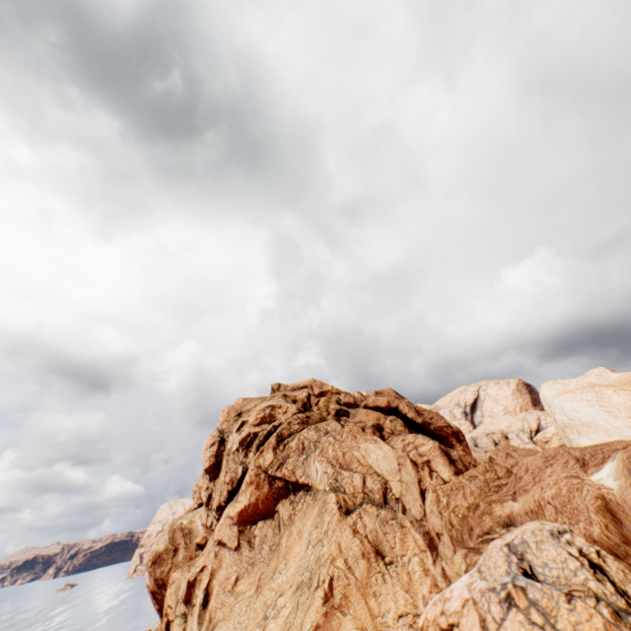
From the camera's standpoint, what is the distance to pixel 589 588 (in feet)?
47.1

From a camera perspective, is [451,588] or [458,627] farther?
[451,588]

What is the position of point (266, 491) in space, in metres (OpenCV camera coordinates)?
(-4.04, 14.58, 26.14)

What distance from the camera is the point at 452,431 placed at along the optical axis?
41.7 m

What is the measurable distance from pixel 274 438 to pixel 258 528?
7.07 metres

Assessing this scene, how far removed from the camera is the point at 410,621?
60.4ft

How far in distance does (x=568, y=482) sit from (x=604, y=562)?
3882 mm

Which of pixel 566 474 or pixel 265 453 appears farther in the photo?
pixel 265 453

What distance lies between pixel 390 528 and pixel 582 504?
11.9 metres

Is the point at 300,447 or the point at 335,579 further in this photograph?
the point at 300,447

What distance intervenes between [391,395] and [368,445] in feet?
60.9

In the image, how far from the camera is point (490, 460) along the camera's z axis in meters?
27.8

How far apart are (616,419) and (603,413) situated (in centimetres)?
90

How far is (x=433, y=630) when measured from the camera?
1572 centimetres

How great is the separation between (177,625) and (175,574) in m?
4.48

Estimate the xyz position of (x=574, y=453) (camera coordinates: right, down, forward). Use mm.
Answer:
(17227, 9155, 21000)

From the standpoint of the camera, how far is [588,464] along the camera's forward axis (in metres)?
19.1

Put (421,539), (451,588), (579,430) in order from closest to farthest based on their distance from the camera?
(451,588)
(421,539)
(579,430)

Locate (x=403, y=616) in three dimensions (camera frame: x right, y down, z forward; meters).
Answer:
(5.20, 17.75, 18.59)

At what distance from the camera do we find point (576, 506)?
695 inches

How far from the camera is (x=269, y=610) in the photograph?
19922 mm

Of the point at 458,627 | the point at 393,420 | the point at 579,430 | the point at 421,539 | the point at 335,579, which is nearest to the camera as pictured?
the point at 458,627

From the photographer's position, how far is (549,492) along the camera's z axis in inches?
748
